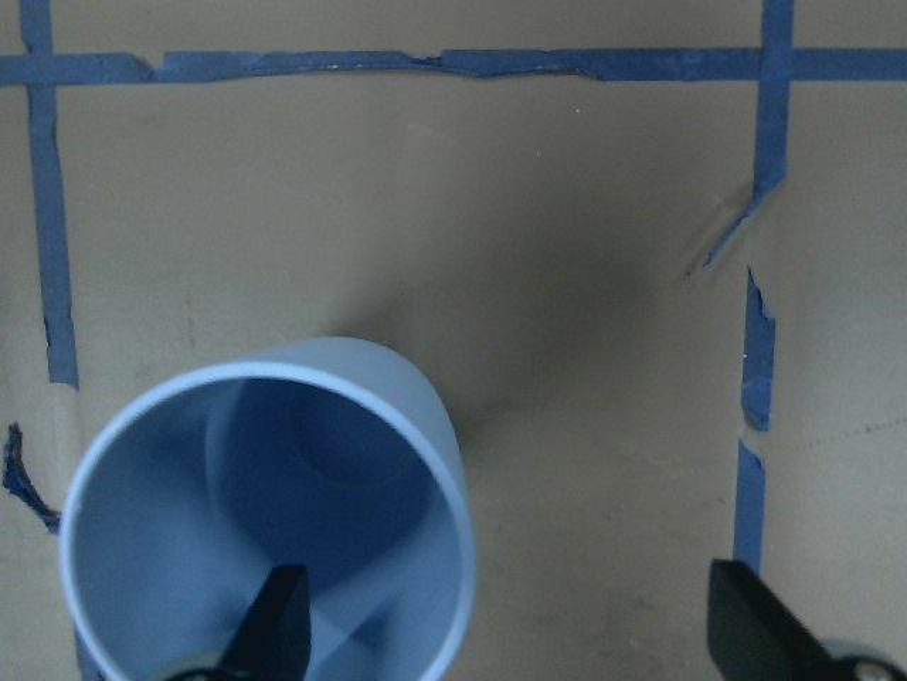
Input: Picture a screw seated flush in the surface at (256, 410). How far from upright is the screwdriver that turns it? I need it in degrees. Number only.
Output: 79
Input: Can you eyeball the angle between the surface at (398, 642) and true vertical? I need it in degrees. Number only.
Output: 2
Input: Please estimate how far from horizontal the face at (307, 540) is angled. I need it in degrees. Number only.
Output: 83
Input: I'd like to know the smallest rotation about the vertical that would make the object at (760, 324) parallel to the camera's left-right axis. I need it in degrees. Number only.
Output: 89
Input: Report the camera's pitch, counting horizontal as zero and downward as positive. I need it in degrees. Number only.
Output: 81
